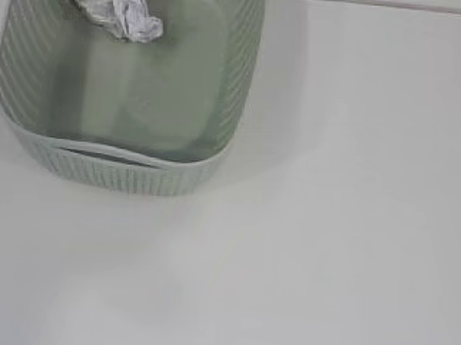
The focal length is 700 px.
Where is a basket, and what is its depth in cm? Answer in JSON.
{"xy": [135, 118], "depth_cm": 52.0}
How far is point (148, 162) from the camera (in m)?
0.424
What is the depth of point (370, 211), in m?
0.524
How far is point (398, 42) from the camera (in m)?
0.573
